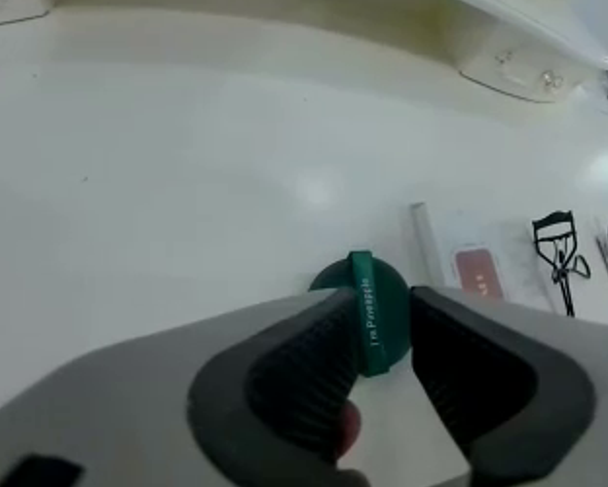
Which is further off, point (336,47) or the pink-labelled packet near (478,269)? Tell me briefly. point (336,47)
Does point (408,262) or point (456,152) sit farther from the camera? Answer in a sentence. Point (456,152) sits farther back.
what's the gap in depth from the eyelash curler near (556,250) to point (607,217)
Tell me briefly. 1.3 inches behind.
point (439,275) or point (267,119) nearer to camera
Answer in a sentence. Point (439,275) is closer.
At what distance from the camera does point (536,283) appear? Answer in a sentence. It's about 6.6 inches away.
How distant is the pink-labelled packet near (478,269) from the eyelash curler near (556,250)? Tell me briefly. About 3.3 inches, straight-line.
